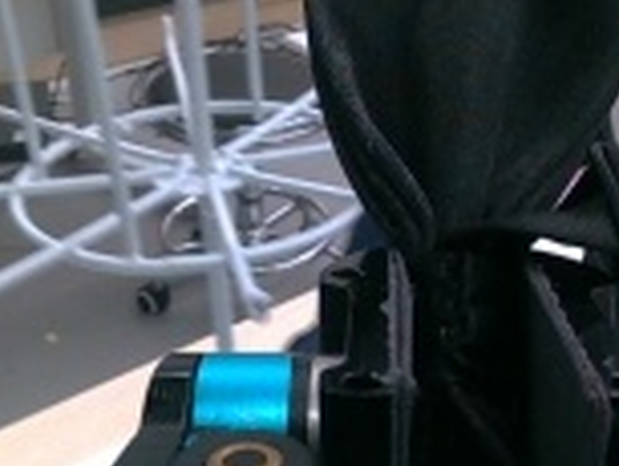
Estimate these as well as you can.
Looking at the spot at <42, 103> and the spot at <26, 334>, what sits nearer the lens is the spot at <26, 334>.
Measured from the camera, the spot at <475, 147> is 0.09 metres away.
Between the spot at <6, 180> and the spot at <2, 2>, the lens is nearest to the spot at <2, 2>.
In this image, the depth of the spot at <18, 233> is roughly 1.90 metres.
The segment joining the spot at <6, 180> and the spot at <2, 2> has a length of 0.45 metres.
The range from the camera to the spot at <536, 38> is 0.09 metres.
